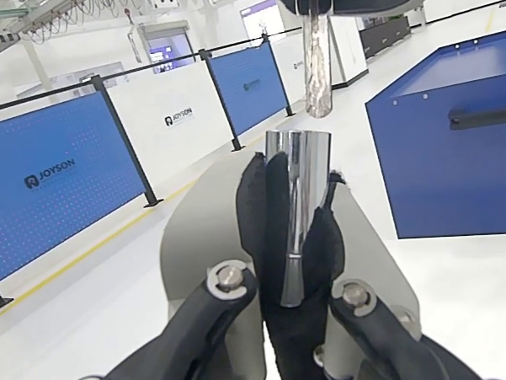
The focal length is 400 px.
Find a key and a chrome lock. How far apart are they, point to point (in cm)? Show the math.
Key: pixel (317, 66), depth: about 11.4 cm
Chrome lock: pixel (300, 190), depth: about 11.5 cm
Gap across the image: about 3.5 cm
Depth gap = 11.5 - 11.4 = 0.1 cm
Straight-line distance = sqrt(gap across the image^2 + depth gap^2) = sqrt(3.5^2 + 0.1^2) = 3.5 cm
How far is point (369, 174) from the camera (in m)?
2.712
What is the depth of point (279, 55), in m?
5.792
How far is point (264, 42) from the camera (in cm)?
545.3
